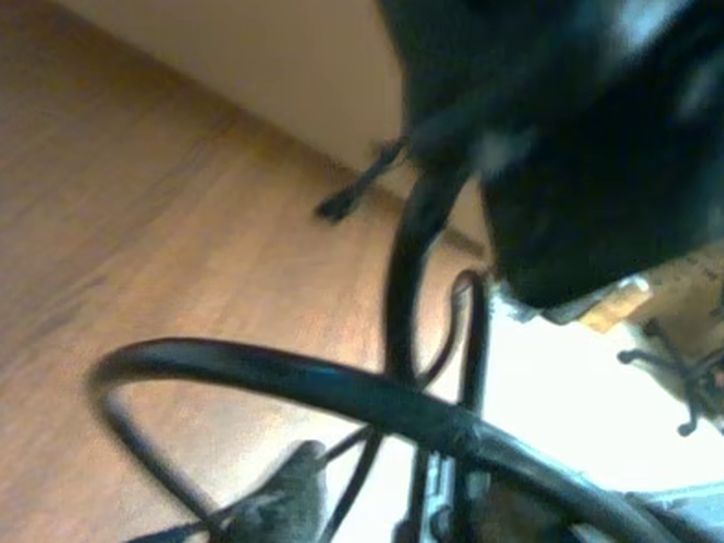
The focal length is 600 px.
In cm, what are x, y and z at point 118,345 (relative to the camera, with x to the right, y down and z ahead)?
(-19.2, 5.9, 49.4)

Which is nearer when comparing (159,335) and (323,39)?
(159,335)

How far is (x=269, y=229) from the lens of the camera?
0.68 metres

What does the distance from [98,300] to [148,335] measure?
5.0cm

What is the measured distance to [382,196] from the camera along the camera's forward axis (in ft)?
2.75

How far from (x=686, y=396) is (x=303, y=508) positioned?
296.8 cm

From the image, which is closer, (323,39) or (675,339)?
(323,39)

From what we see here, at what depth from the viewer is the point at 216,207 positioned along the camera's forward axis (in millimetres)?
658

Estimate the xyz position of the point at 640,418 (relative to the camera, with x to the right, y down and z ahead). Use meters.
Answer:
(1.117, 0.592, 2.312)

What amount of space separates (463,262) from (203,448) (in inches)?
18.26

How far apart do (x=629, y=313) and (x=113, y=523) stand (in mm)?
2828

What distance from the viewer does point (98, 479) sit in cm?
41.8

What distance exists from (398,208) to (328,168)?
0.362 feet

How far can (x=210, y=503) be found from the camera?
1.429 feet

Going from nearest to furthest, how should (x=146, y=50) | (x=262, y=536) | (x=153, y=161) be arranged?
(x=262, y=536), (x=153, y=161), (x=146, y=50)

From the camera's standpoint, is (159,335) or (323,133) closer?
(159,335)

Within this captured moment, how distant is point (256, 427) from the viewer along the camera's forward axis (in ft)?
1.64

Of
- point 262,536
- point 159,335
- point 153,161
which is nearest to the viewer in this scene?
point 262,536

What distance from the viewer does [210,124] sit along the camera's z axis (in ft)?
2.49

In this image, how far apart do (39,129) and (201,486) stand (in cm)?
39.8

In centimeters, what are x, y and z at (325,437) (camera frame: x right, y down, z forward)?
(-3.1, 14.3, 52.3)

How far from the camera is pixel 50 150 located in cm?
60.5

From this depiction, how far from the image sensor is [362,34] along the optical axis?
73.9 cm
